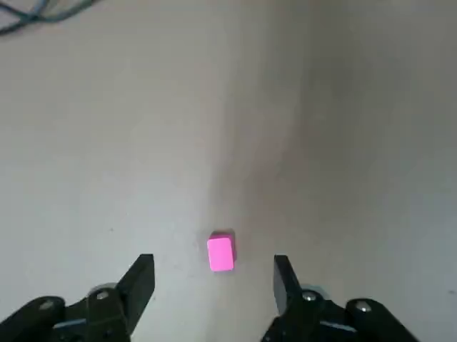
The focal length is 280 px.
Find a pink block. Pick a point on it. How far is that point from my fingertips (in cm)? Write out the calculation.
Where the fingertips would meet: pixel (215, 264), depth ≈ 15.6 cm
Pink block: pixel (221, 256), depth ≈ 27.0 cm
Ahead = object depth - fingertip depth = 27.0 - 15.6 = 11.4 cm
Right of the fingertips ≈ 0.0 cm
Down from the fingertips ≈ 2.9 cm
Distance = √(ahead² + right² + down²) = √(11.4² + 0.0² + 2.9²) = 11.8 cm
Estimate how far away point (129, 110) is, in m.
0.274
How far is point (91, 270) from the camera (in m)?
0.290
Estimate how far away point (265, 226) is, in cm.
27.7
